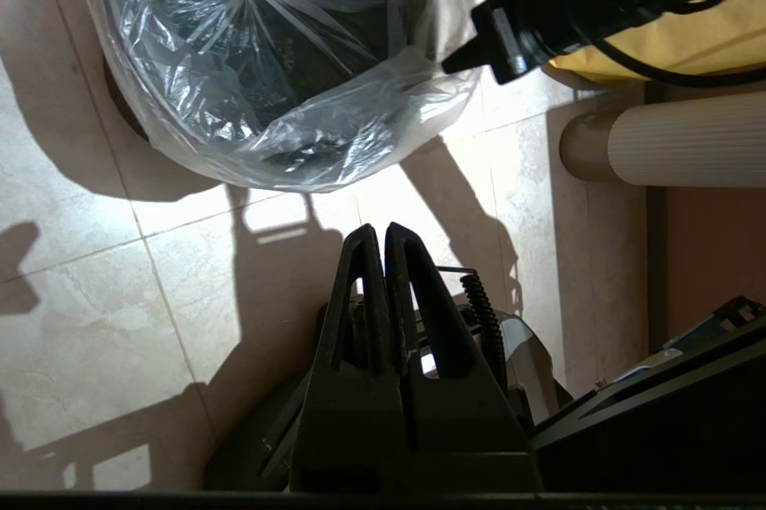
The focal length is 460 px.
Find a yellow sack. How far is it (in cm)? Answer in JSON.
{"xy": [734, 36], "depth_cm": 68.2}
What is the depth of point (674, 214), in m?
1.128
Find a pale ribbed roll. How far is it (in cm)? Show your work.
Location: (703, 142)
Edge pixels: (700, 100), (700, 185)
Size in the image = 185 − 100 = 85 px
Real size ≈ 14.4 cm
Depth = focal length × real size ÷ size in the image = 460 × 14.4 ÷ 85 = 77.9 cm
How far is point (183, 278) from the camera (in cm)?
58.4
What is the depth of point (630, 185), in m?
1.113
